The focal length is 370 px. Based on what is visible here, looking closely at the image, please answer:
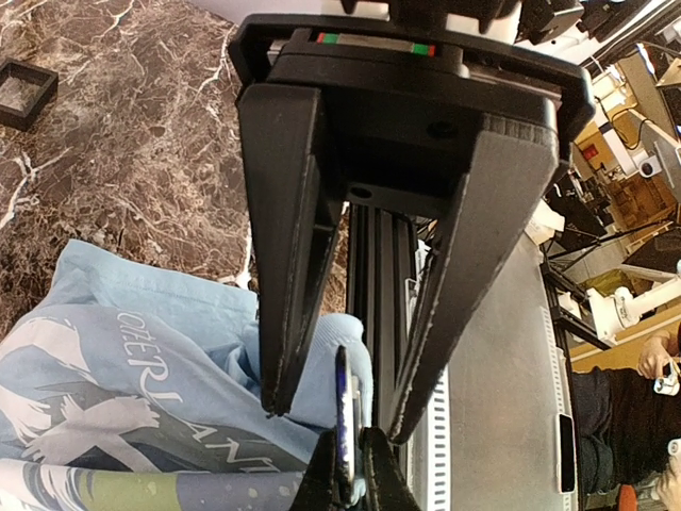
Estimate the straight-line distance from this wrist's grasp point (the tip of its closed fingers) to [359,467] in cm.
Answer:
2.1

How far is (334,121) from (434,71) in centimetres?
2.9

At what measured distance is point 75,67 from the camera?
292 mm

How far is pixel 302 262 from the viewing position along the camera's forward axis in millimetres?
88

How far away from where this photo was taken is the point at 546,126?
6.8 centimetres

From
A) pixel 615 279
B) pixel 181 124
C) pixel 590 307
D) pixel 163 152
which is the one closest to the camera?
pixel 163 152

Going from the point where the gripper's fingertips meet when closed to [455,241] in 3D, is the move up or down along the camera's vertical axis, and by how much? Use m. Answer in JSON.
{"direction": "up", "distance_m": 0.057}

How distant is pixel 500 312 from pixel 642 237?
15.611 feet

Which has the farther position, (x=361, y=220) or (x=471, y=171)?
(x=361, y=220)

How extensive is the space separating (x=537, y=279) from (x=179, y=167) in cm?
71.5

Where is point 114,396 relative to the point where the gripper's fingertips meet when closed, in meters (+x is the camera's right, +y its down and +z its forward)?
(-0.103, 0.012, 0.046)

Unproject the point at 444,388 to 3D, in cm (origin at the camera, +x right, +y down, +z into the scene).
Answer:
(13.1, 15.9, 40.1)

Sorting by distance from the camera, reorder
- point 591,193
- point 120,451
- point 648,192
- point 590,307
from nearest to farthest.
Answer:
point 120,451 < point 590,307 < point 591,193 < point 648,192

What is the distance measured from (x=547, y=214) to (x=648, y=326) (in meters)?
1.83

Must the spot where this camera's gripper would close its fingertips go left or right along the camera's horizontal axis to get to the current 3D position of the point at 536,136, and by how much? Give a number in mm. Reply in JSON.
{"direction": "right", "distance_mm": 41}

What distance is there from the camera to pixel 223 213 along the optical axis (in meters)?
0.34

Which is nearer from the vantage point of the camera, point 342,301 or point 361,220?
point 342,301

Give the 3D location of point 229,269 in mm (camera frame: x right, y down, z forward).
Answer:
(-92, 14, 315)

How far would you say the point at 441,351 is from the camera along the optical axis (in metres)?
0.08

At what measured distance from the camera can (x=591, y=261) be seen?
3.41 m

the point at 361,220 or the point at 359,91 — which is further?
the point at 361,220

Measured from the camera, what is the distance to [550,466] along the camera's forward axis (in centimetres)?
46.7

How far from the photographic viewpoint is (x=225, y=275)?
310 millimetres

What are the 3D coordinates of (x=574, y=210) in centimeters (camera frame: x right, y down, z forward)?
(224.5, -40.5, 289.5)

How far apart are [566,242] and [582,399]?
117.99 inches

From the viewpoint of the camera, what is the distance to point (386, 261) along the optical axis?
1.449 feet

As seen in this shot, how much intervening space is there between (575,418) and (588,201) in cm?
329.1
